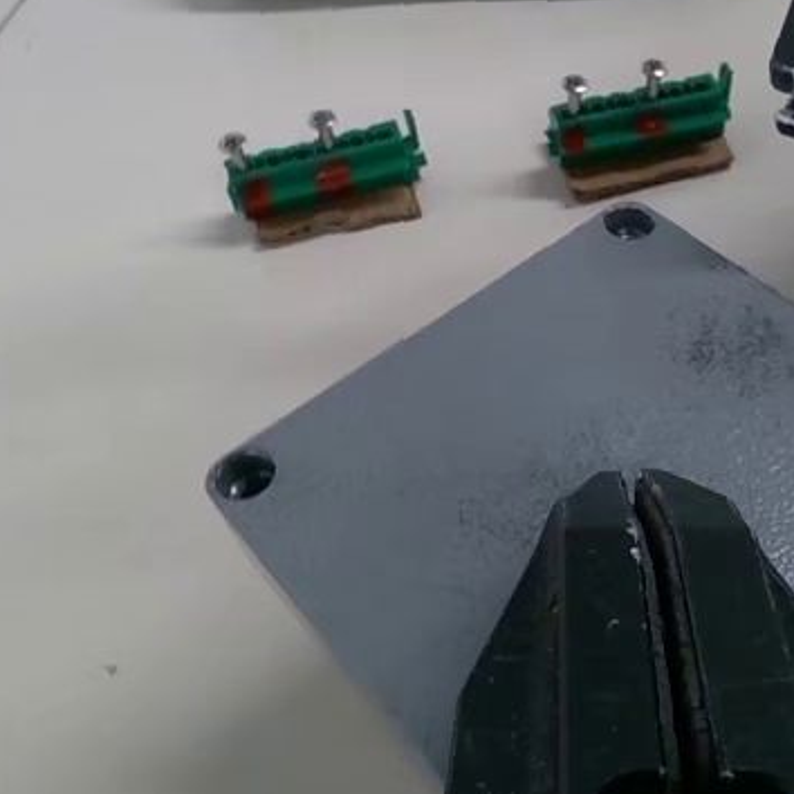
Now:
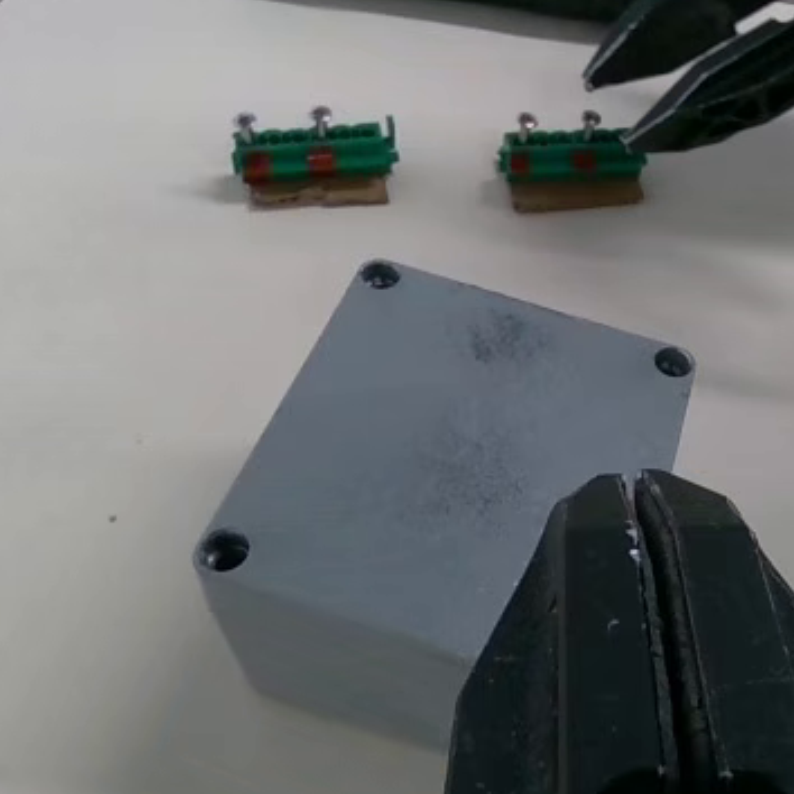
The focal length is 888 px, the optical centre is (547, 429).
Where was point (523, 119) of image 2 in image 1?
[571, 84]
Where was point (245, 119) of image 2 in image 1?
[233, 141]
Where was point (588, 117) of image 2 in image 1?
[651, 68]
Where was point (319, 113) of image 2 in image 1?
[321, 118]
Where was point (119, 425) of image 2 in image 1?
[116, 539]
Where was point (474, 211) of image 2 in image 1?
[523, 209]
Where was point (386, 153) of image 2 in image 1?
[410, 155]
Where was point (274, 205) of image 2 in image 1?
[285, 239]
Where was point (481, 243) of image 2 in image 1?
[538, 245]
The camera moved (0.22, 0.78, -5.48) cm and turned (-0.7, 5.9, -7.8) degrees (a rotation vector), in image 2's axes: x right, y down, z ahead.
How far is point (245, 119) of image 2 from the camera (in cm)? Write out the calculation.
Same point in image 1: (233, 141)
Lens distortion: small
With the camera's turn undone = (233, 141) rotated by (0.7, -5.9, 7.8) degrees = (170, 69)
Disparity in x = 170 - 245 = -75 px
Pixels from centre = 170 - 547 = -377 px
Depth = (focal length * move right - pixels from centre * move ahead) / disparity = (888 * 0.22 - (-377) * (-5.48)) / (-75) = (195.36 - 2065.96) / (-75) = -1870.6 / (-75) = 24.9 cm
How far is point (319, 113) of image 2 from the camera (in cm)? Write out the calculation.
Same point in image 1: (321, 118)
Lens distortion: small
With the camera's turn undone = (321, 118) rotated by (0.7, -5.9, 7.8) degrees = (267, 61)
Disparity in x = 267 - 319 = -52 px
Pixels from centre = 267 - 547 = -280 px
Depth = (focal length * move right - pixels from centre * move ahead) / disparity = (888 * 0.22 - (-280) * (-5.48)) / (-52) = (195.36 - 1534.4) / (-52) = -1339.04 / (-52) = 25.8 cm
